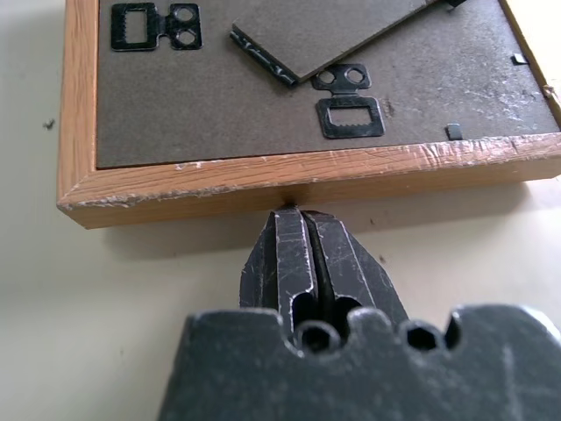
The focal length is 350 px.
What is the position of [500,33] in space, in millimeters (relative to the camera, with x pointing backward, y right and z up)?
(-135, 89, 70)

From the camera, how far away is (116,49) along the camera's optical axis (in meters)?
0.109

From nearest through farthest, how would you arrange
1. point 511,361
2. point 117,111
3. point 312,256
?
point 511,361 < point 312,256 < point 117,111

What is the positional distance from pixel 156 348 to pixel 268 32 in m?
0.107

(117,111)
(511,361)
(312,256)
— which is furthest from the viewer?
(117,111)

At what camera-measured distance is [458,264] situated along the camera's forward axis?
4.83 inches

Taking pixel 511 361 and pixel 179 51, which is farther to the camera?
pixel 179 51

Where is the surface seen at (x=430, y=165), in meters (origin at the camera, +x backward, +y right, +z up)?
(-0.106, 0.048, 0.014)

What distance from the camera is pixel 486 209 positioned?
135mm

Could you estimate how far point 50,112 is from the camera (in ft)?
0.418

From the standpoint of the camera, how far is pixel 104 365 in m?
0.100

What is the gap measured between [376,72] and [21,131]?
0.129 metres

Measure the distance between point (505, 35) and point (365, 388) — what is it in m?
0.152

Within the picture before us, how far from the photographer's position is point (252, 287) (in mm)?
71

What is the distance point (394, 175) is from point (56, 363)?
0.372 ft

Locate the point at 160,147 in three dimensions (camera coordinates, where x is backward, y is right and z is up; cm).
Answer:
(-9.8, -3.3, 1.8)

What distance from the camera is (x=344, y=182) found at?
104 millimetres

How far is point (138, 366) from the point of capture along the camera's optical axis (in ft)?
0.331

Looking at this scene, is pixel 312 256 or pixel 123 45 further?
pixel 123 45

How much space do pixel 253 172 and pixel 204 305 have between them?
1.79 inches

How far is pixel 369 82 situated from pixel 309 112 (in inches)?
1.04

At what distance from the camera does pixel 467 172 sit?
0.112m

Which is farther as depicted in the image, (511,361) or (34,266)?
(34,266)
